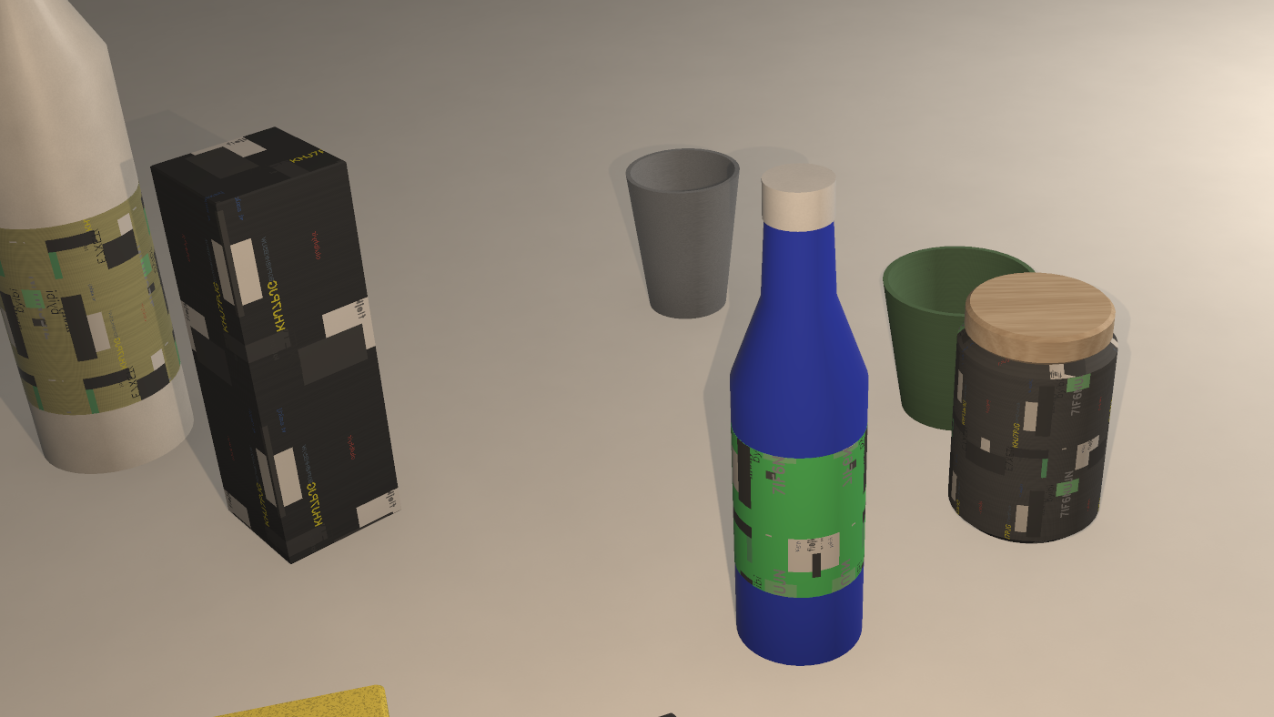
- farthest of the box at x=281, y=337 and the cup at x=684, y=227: the cup
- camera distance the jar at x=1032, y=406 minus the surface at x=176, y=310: -32.3 cm
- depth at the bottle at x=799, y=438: 64.3 cm
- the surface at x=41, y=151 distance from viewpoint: 78.2 cm
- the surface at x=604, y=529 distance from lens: 80.5 cm
